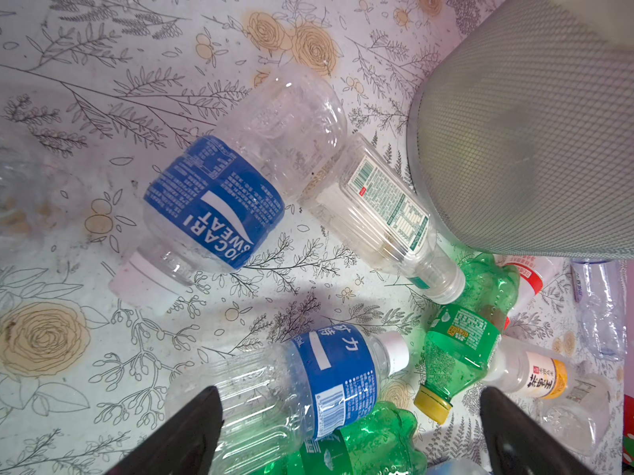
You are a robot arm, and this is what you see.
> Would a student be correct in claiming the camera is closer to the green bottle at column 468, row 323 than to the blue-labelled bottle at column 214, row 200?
no
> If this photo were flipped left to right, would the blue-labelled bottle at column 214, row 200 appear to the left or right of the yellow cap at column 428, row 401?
right
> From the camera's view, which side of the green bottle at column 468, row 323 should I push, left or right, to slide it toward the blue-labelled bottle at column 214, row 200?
right
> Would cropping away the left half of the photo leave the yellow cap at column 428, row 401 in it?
yes
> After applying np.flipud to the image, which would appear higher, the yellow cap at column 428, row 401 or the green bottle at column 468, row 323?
the yellow cap
